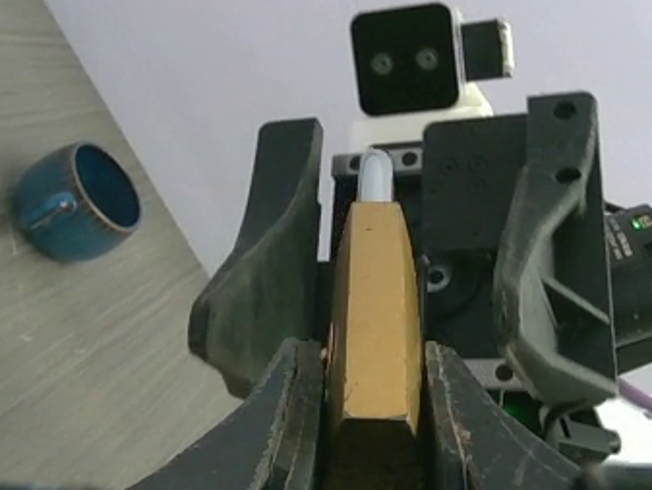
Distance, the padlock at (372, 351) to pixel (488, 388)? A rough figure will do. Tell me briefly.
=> A string stretched from the padlock at (372, 351) to pixel (488, 388) would measure 12 centimetres.
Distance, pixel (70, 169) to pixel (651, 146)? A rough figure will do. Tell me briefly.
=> A string stretched from pixel (70, 169) to pixel (651, 146) would measure 52 centimetres.
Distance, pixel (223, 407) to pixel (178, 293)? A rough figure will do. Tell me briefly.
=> A string stretched from pixel (223, 407) to pixel (178, 293) would measure 12 centimetres.
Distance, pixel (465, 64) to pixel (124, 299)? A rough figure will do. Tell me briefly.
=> A string stretched from pixel (465, 64) to pixel (124, 299) would measure 45 centimetres.
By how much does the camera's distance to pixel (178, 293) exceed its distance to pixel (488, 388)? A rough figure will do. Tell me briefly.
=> The depth gap between pixel (488, 388) and the farther pixel (178, 293) is 53 centimetres.
